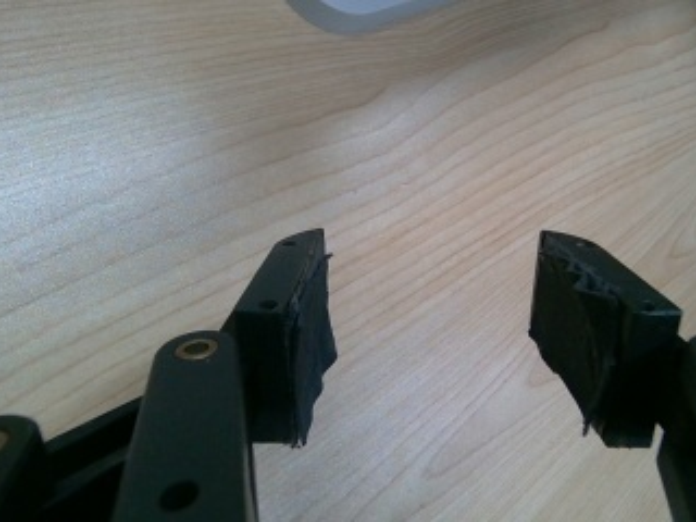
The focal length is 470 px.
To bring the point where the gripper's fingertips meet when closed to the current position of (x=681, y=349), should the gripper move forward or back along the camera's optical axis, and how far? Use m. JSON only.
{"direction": "back", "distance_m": 0.042}

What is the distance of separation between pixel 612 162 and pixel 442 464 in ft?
0.558

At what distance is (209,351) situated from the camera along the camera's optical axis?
0.074 meters

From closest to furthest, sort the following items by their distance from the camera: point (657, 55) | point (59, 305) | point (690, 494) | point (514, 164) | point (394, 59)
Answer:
point (690, 494), point (59, 305), point (394, 59), point (514, 164), point (657, 55)

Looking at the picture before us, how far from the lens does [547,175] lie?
0.675ft

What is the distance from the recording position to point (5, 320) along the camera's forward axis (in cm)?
11.8

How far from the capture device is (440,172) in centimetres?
17.9

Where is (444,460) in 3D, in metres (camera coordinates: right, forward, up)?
(0.035, 0.167, -0.071)

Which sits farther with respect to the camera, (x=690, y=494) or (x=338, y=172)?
(x=338, y=172)

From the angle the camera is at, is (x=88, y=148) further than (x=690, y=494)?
Yes

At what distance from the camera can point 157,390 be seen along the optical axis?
0.066 m

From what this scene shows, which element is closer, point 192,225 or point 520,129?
point 192,225

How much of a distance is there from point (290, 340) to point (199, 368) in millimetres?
15

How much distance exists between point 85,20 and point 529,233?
0.559ft

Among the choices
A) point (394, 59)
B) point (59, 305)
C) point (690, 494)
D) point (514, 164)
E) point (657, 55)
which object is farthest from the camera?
point (657, 55)

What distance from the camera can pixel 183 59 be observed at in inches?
5.59

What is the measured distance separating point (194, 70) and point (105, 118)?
0.096 ft

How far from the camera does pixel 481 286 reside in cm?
18.3

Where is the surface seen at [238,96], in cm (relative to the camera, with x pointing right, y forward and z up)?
(-3.3, 14.8, 5.0)

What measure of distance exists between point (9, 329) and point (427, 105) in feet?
0.486

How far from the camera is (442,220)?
177 mm

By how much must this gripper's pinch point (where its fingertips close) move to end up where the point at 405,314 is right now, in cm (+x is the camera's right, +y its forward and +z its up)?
(0.2, 5.6, -1.7)

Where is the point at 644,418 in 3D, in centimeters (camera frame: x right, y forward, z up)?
(4.9, 7.4, -2.6)

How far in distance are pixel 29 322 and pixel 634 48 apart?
0.299 m

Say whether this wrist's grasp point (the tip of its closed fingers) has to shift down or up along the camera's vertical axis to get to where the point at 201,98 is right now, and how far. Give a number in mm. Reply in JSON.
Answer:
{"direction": "up", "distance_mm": 50}

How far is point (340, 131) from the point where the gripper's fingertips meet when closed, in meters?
0.073

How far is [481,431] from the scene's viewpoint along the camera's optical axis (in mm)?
175
